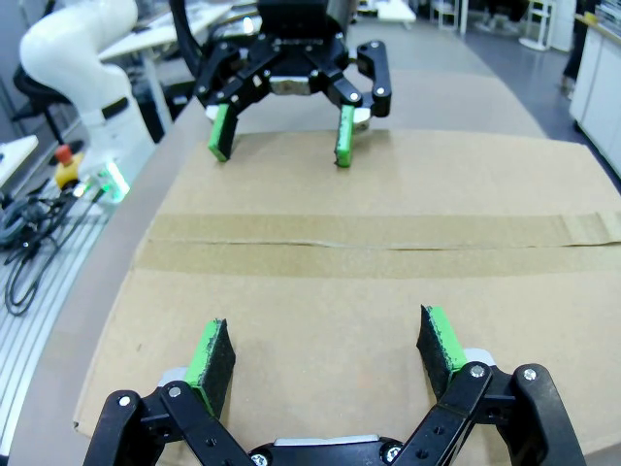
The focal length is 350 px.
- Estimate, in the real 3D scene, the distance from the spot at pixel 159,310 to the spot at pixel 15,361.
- 49.2 cm
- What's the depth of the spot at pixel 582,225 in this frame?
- 19.2 cm
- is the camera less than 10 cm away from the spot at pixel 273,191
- no
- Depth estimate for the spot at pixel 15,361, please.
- 40.6 cm
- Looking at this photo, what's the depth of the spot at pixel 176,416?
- 8.4 cm
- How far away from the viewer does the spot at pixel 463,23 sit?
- 318.2 cm
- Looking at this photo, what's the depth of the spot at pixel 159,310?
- 17.0 cm
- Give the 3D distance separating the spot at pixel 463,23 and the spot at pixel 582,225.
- 413.8 cm
